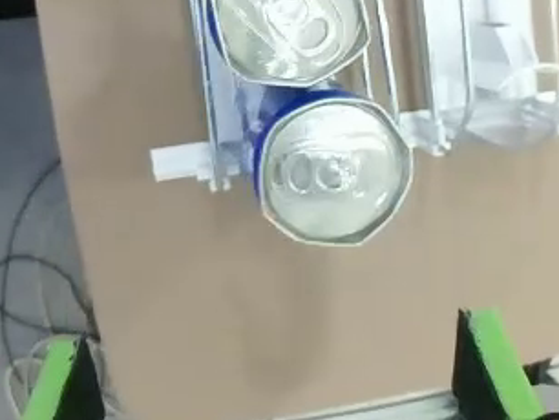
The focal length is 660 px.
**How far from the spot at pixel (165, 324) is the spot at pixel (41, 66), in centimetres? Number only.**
96.9

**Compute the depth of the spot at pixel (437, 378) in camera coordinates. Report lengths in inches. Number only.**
15.9

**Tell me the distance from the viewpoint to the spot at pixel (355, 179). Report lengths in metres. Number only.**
0.213

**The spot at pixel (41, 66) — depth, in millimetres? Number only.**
1190

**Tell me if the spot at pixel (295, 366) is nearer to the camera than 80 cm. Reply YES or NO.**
YES.

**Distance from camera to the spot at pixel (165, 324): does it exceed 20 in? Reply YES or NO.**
NO.

